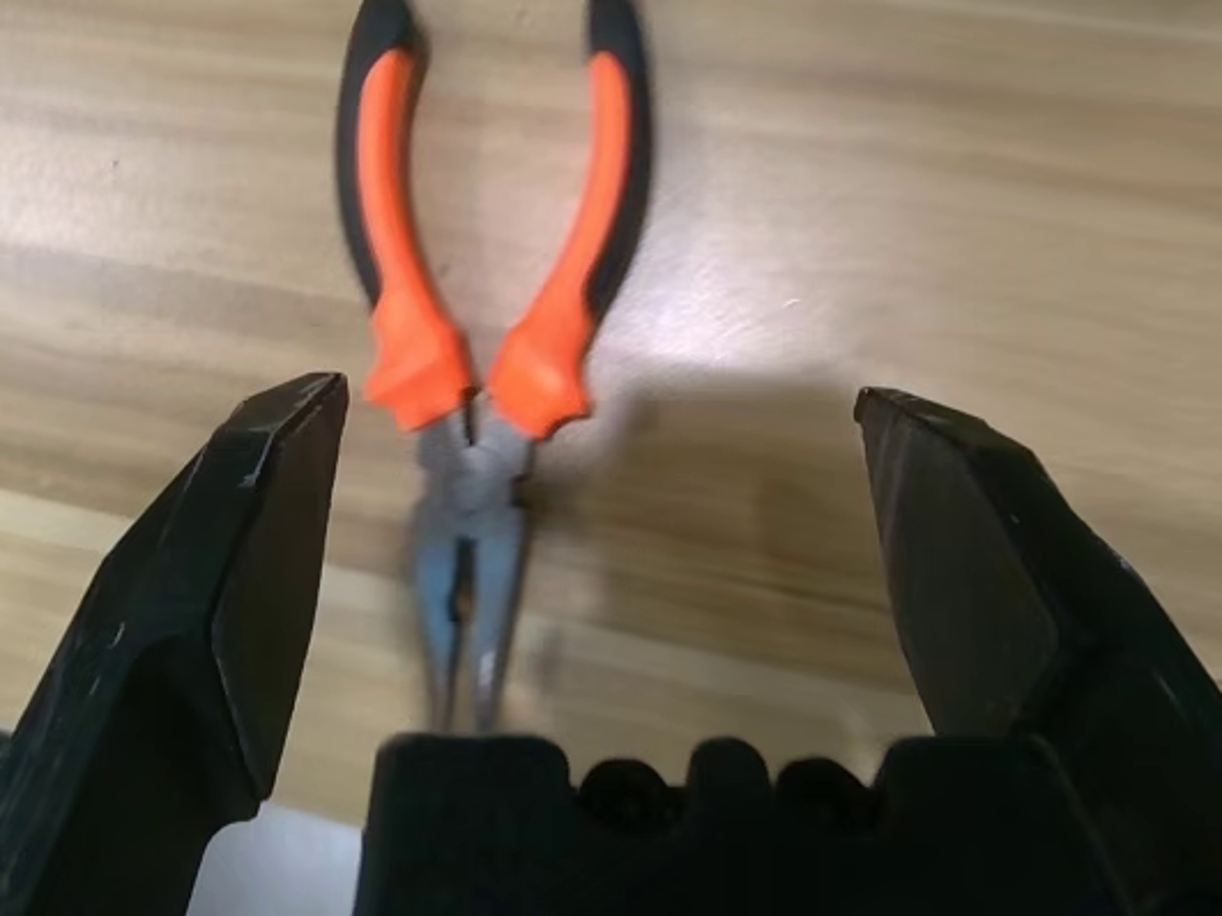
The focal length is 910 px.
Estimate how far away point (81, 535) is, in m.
0.21
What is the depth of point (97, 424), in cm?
20.9
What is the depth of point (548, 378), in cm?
18.1
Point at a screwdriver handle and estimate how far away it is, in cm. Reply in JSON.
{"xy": [535, 385], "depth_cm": 18.1}
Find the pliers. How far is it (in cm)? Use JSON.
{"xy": [468, 525], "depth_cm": 18.8}
